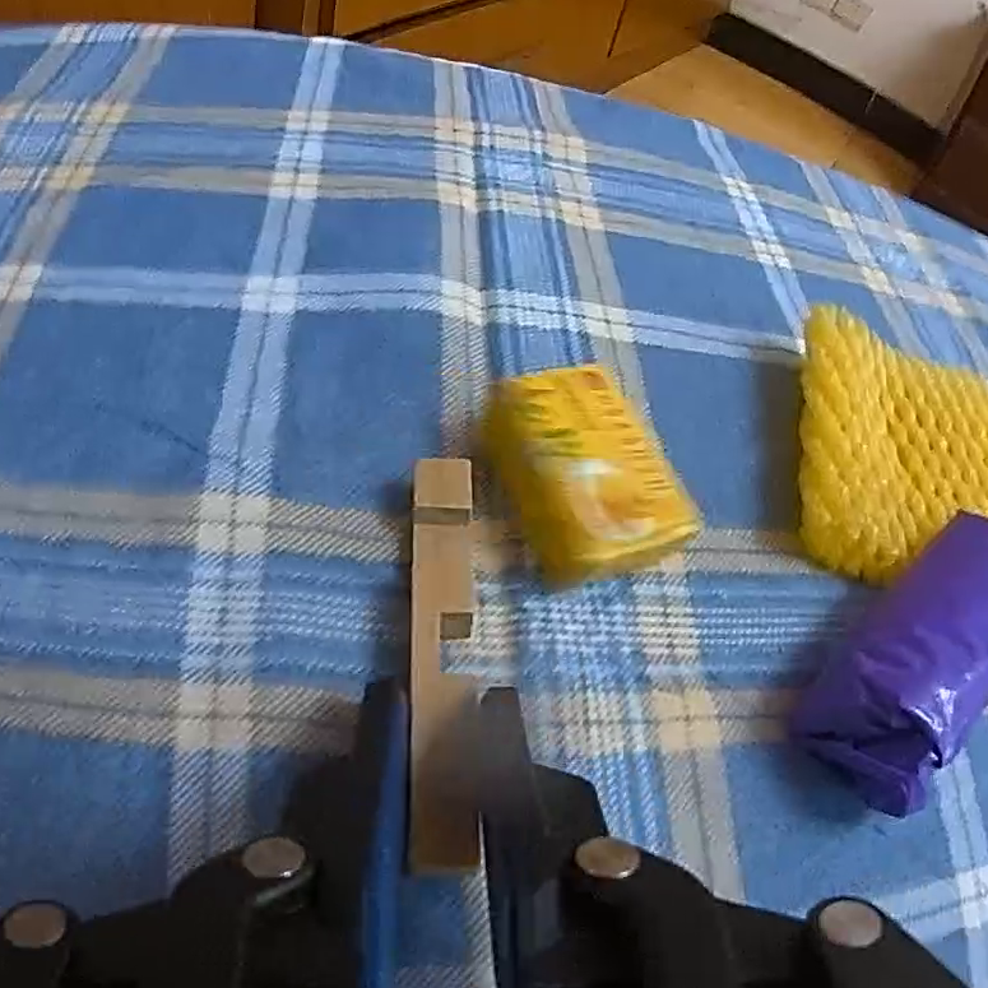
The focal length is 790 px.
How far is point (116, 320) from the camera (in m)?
0.17
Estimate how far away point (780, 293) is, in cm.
22.1
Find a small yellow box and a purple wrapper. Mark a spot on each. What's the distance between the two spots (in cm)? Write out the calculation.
Small yellow box: pixel (598, 495), depth ≈ 14.1 cm
Purple wrapper: pixel (895, 701), depth ≈ 11.8 cm
Offset in the image plane ≈ 6.2 cm
Depth offset = 14.1 − 11.8 = 2.3 cm
Distance = √(offset in the image plane² + depth offset²) = √(6.2² + 2.3²) = 6.6 cm
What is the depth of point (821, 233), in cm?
25.0
